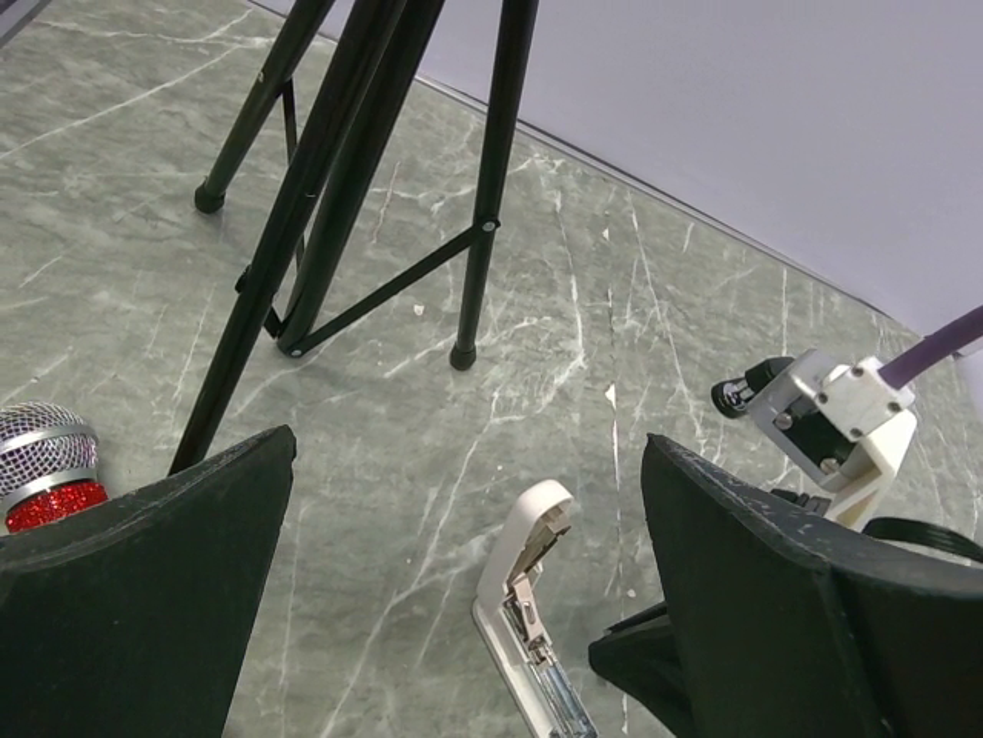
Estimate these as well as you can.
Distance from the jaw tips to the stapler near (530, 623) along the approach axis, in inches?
1.1 inches.
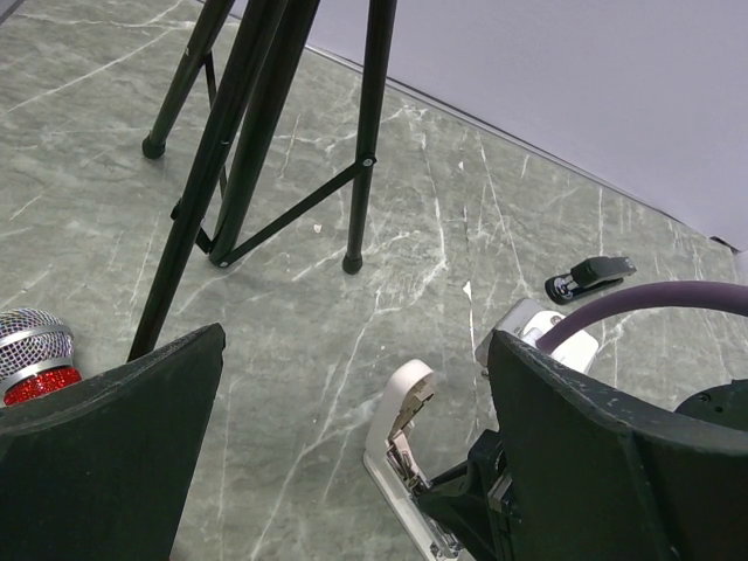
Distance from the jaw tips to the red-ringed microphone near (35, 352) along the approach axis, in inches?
2.1 inches.
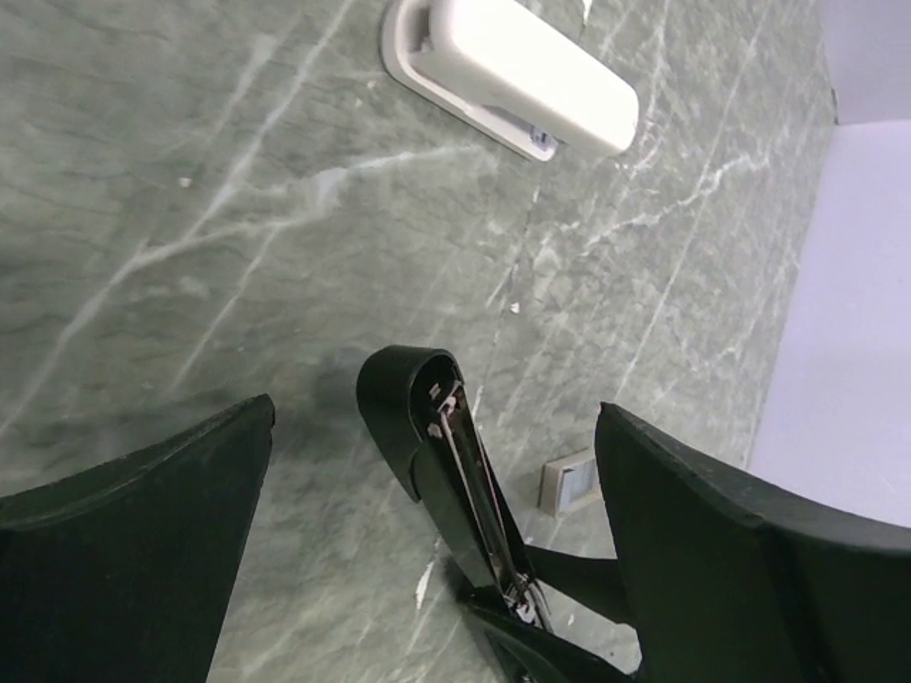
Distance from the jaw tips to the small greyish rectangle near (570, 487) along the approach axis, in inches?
2.6 inches.
